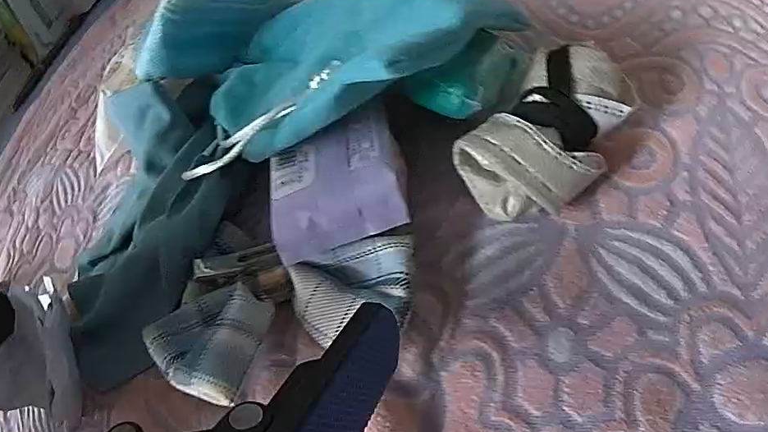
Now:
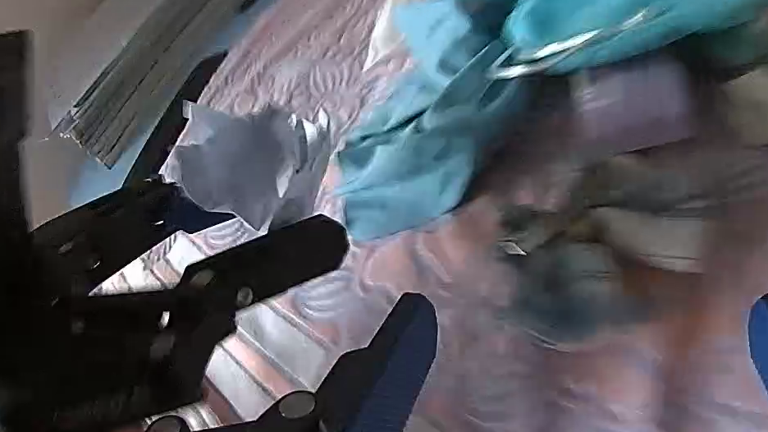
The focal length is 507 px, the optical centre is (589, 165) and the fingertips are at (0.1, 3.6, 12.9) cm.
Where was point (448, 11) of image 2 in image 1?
[149, 98]
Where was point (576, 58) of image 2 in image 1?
[258, 141]
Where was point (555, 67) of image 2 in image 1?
[243, 155]
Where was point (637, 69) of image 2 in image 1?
[333, 144]
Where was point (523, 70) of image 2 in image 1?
[216, 163]
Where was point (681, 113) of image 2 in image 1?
[385, 193]
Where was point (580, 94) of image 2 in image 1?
[272, 186]
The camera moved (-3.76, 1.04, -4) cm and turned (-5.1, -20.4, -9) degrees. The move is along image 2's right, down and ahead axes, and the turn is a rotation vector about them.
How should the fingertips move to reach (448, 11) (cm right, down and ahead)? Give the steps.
In image 1: (149, 98)
Lens distortion: too large to triangulate
Estimated depth ~ 21.9 cm
Right of the camera ~ -6.5 cm
Down from the camera ~ -7.1 cm
Offset = (right, down, depth) - fingertips = (-6.5, -7.1, 21.9) - (0.1, 3.6, 12.9) = (-6.6, -10.7, 9.0) cm
If I closed now, would that point be between the fingertips? no
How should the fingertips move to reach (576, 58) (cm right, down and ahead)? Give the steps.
In image 1: (258, 141)
Lens distortion: too large to triangulate
Estimated depth ~ 18.5 cm
Right of the camera = (x - centre x) * depth / focal length = (576 - 589) * 18.5 / 507 = -0.5 cm
Down from the camera = (y - centre y) * depth / focal length = (58 - 165) * 18.5 / 507 = -3.9 cm
Offset = (right, down, depth) - fingertips = (-0.5, -3.9, 18.5) - (0.1, 3.6, 12.9) = (-0.6, -7.5, 5.6) cm
If I closed now, would that point be between the fingertips? no
